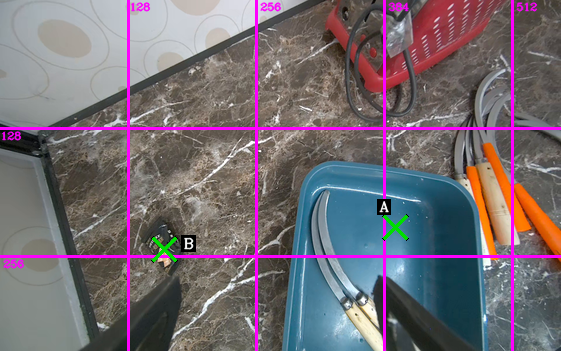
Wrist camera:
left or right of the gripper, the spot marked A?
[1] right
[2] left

1

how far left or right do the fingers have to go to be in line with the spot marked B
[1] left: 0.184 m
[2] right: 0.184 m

1

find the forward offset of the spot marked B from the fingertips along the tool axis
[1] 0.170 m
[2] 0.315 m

1

